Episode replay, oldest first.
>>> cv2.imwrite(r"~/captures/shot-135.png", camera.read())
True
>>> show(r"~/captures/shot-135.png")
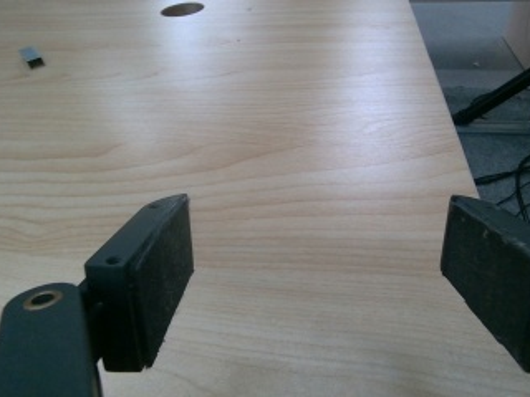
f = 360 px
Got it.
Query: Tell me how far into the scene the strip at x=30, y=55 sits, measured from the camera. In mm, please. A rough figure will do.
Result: 336 millimetres
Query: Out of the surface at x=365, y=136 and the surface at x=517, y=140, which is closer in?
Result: the surface at x=365, y=136
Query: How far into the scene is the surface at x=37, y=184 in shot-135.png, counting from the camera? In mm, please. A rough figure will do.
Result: 209 millimetres
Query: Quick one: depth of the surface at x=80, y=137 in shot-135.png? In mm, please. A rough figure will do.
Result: 239 millimetres
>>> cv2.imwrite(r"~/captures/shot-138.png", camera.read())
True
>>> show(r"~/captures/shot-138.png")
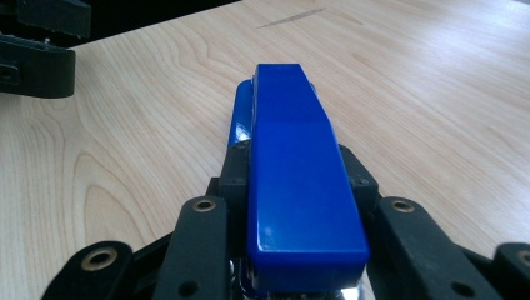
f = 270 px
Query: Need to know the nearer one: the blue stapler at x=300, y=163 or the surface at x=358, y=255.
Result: the surface at x=358, y=255
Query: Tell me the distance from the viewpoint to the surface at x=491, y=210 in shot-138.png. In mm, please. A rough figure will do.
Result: 139 millimetres
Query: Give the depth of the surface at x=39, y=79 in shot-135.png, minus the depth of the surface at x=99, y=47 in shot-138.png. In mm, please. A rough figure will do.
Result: 62 millimetres
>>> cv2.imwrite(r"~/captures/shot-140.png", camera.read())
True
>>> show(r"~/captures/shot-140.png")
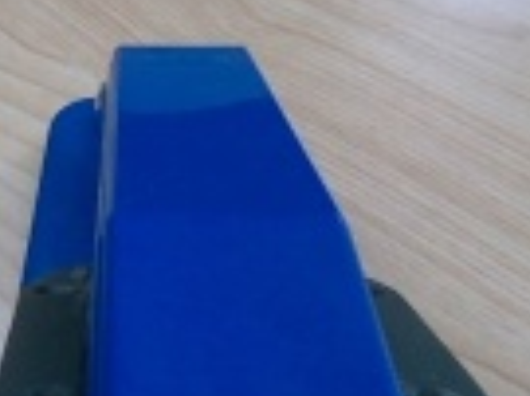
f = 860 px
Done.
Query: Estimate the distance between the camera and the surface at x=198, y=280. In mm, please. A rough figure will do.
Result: 87 millimetres
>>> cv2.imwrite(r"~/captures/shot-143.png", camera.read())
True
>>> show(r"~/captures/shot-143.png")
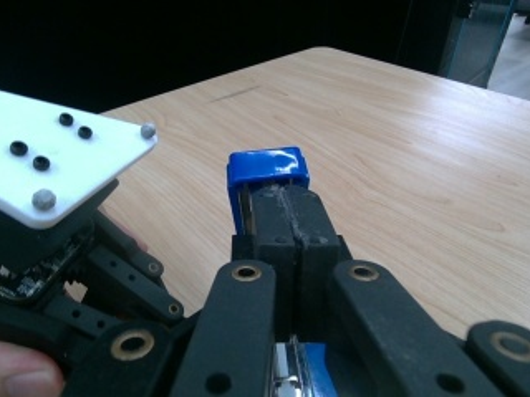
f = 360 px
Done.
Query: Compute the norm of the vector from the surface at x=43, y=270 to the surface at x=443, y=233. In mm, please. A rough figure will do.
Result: 251 millimetres
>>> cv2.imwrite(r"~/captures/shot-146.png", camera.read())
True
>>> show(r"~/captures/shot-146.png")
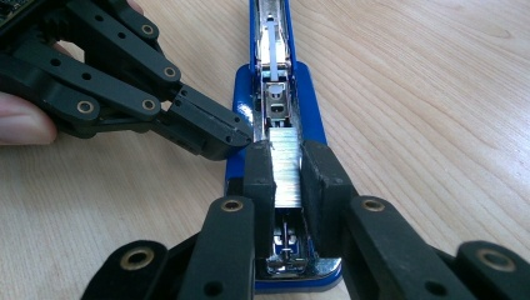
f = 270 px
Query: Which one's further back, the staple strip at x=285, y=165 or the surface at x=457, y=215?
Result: the surface at x=457, y=215
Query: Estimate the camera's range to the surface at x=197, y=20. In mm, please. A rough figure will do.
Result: 221 millimetres
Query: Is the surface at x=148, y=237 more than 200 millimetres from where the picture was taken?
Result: no
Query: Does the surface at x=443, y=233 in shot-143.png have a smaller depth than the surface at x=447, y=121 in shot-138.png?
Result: no
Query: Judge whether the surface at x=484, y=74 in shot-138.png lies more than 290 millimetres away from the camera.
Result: no
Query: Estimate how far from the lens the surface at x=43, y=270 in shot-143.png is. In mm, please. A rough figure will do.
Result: 128 millimetres
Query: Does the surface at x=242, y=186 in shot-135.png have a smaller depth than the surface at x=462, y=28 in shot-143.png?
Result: yes
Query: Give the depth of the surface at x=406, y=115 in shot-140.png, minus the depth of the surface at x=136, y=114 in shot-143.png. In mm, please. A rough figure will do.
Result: -245 millimetres
